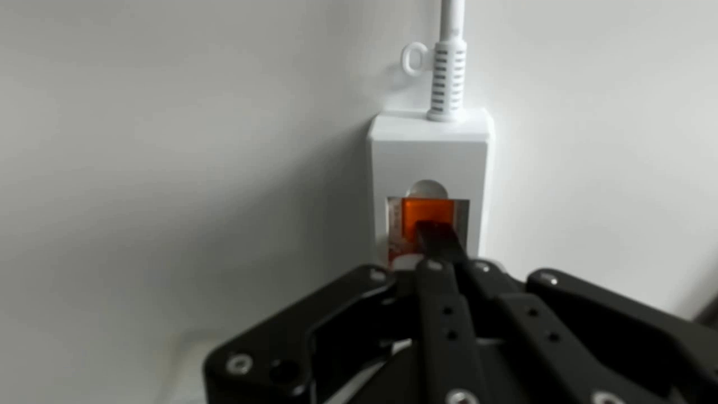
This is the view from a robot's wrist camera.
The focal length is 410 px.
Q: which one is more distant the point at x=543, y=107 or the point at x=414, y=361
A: It's the point at x=543, y=107.
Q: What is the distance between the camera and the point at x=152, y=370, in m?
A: The point at x=152, y=370 sits about 0.318 m away.
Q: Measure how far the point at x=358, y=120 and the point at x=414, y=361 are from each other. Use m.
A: They're about 0.132 m apart.
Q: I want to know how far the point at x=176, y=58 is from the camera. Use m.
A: Close to 0.199 m.
